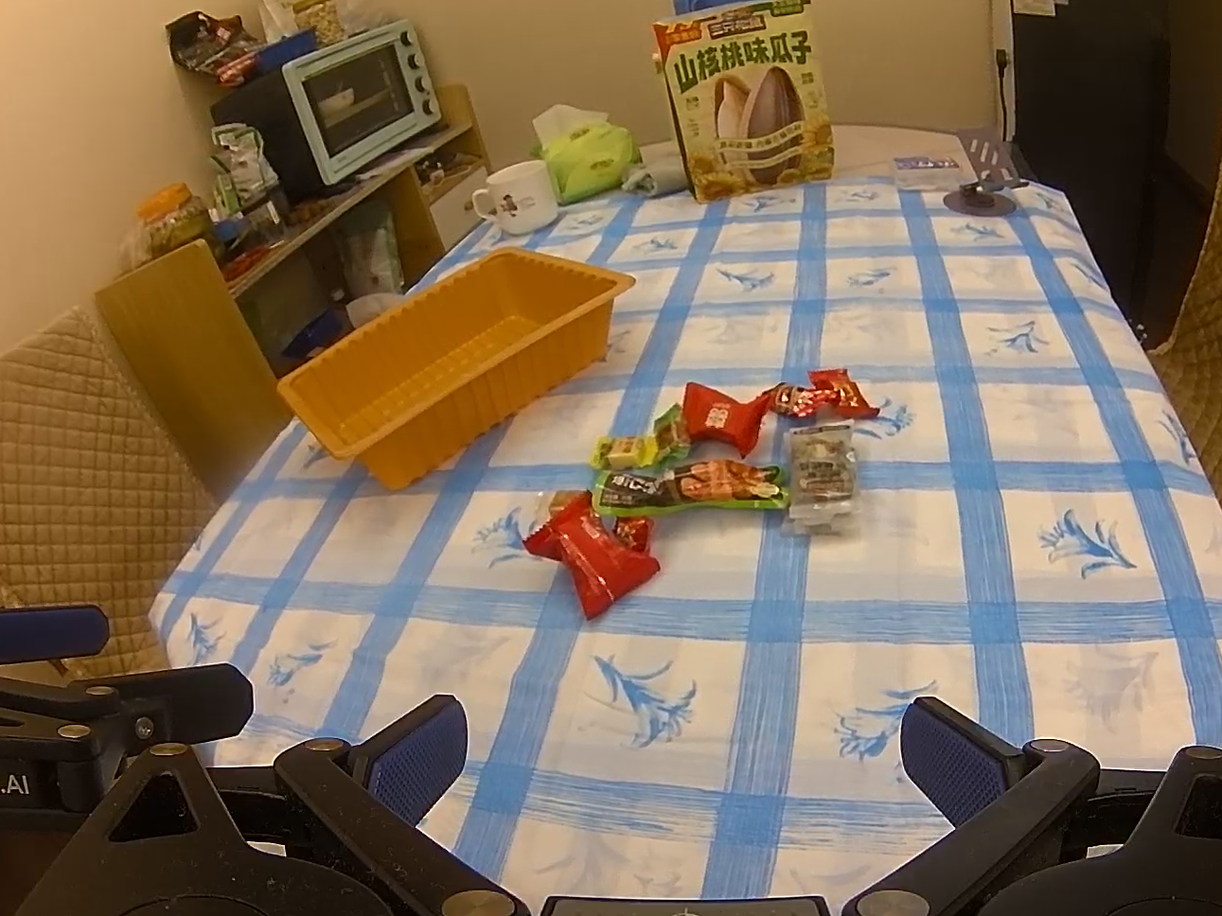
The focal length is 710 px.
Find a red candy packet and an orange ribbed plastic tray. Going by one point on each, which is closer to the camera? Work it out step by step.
Red candy packet: pixel (710, 411), depth ≈ 46.1 cm
Orange ribbed plastic tray: pixel (363, 381), depth ≈ 60.1 cm
Comparison: 46.1 < 60.1
Answer: red candy packet
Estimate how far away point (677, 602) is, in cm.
38.8
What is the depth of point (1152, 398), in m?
0.432
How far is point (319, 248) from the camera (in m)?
1.465
